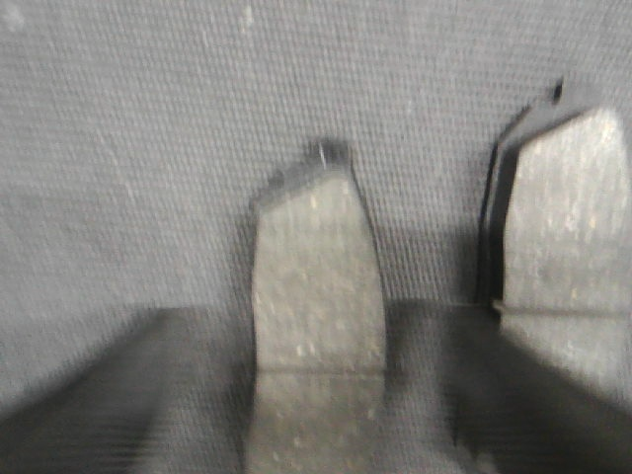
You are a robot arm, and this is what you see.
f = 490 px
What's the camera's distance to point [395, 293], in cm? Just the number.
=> 13.8
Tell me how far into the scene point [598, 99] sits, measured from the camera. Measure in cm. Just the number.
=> 13.1
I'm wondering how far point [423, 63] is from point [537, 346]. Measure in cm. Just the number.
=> 8.0
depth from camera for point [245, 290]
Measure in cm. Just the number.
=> 13.7
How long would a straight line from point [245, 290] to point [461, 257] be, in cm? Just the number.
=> 6.1
